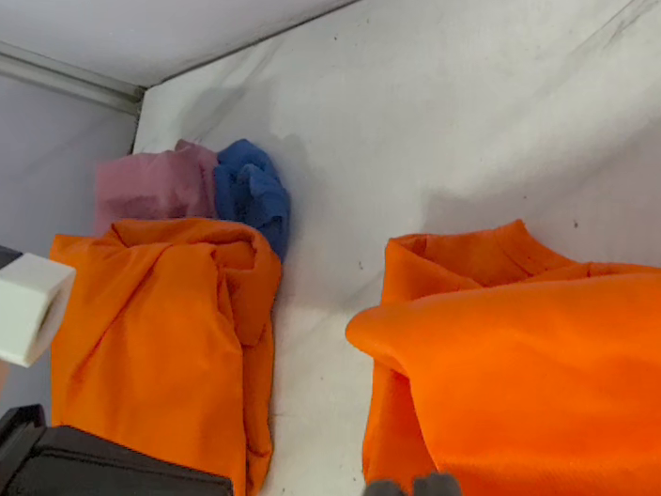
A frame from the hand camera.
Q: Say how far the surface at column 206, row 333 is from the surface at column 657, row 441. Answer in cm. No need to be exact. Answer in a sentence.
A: The 3D distance between the surface at column 206, row 333 and the surface at column 657, row 441 comes to 29 cm.
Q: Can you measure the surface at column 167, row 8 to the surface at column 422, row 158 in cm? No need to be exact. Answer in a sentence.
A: Going straight from the surface at column 167, row 8 to the surface at column 422, row 158 covers 29 cm.
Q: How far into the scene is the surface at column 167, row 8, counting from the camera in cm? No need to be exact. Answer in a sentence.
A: Measured from the camera, the surface at column 167, row 8 is 53 cm away.
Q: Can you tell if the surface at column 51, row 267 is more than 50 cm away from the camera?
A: No.
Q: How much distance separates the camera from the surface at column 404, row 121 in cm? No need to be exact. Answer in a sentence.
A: The camera sees the surface at column 404, row 121 at a depth of 38 cm.
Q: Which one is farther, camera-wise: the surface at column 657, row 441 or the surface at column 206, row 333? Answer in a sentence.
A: When the surface at column 657, row 441 and the surface at column 206, row 333 are compared by camera distance, the farther is the surface at column 206, row 333.
